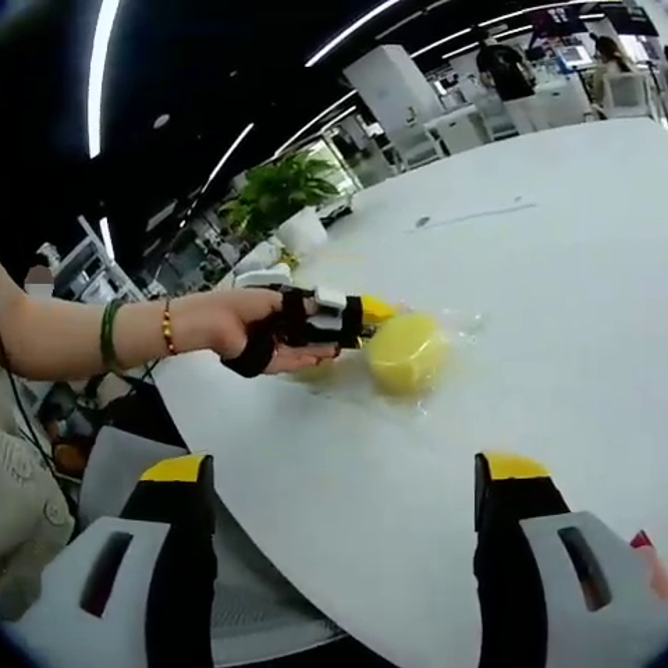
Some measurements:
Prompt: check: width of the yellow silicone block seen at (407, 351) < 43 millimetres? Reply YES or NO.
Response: NO.

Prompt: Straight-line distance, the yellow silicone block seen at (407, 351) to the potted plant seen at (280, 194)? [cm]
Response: 71.6

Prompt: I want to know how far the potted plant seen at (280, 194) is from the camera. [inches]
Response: 31.0

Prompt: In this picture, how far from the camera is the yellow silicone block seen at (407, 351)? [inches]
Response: 10.3

